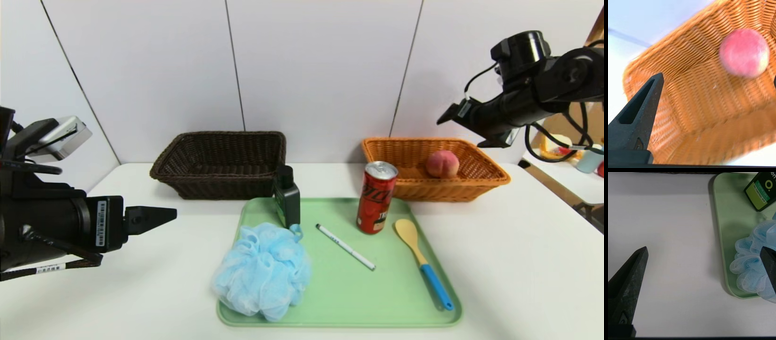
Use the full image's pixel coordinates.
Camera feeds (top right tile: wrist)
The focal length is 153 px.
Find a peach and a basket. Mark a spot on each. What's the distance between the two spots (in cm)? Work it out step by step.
Peach: at (744, 52), depth ≈ 21.0 cm
Basket: at (694, 58), depth ≈ 28.9 cm
Difference in the image plane ≈ 7.4 cm
Depth difference = 28.9 - 21.0 = 7.9 cm
Straight-line distance = √(difference in the image plane² + depth difference²) = √(7.4² + 7.9²) = 10.8 cm
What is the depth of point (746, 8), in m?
0.219
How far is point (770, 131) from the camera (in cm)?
18.5
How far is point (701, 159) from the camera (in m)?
0.218
